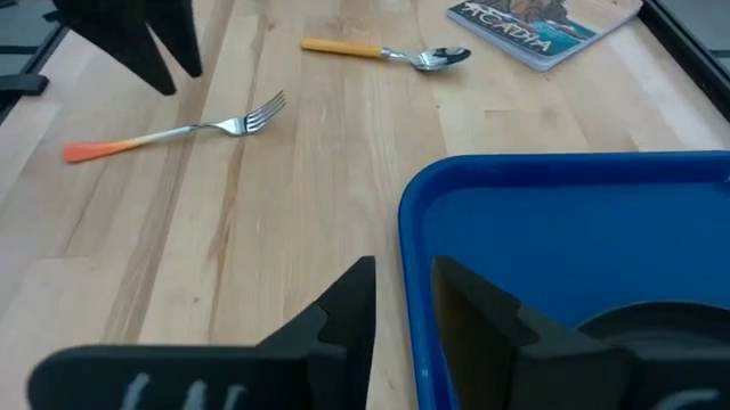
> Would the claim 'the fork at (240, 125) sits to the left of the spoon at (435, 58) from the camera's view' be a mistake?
no
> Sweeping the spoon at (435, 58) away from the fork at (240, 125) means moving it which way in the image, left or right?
right
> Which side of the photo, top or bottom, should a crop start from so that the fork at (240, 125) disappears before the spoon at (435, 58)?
bottom
